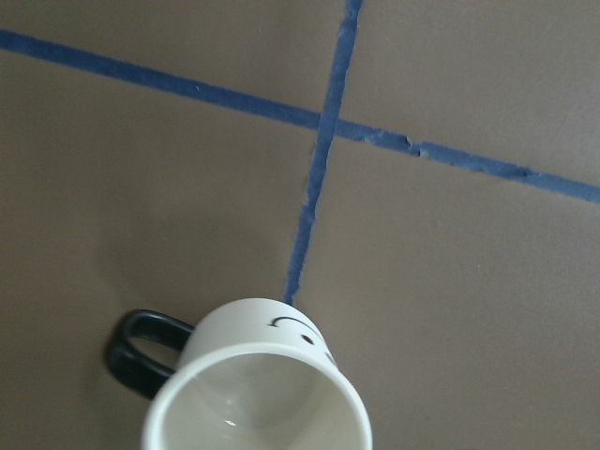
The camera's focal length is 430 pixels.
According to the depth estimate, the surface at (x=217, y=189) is 246 millimetres from the camera.
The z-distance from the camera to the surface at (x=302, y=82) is 243 millimetres.
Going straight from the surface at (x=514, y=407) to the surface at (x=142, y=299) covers 246 millimetres.
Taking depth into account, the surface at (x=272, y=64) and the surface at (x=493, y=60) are 129 millimetres apart.
